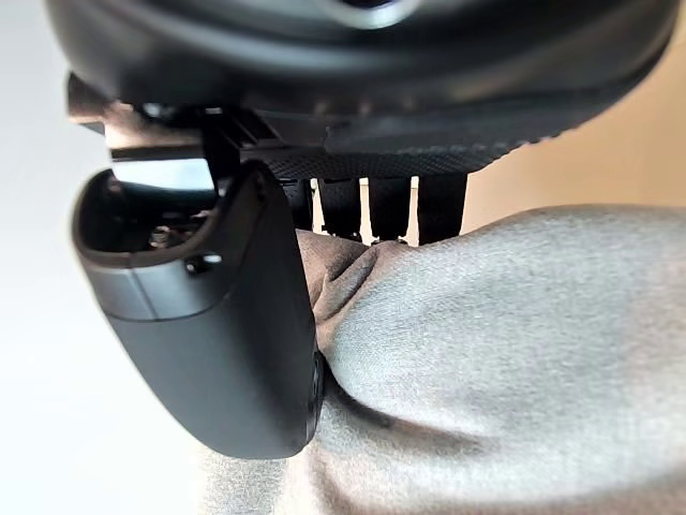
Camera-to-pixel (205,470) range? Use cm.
10.2
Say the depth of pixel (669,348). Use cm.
7.9
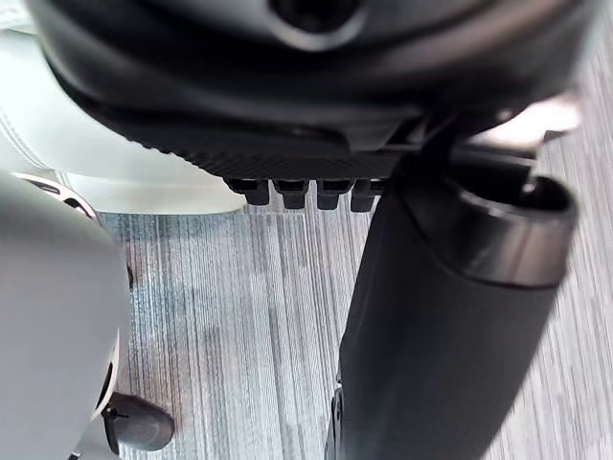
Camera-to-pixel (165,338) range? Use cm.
52.8
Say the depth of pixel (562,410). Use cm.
73.8
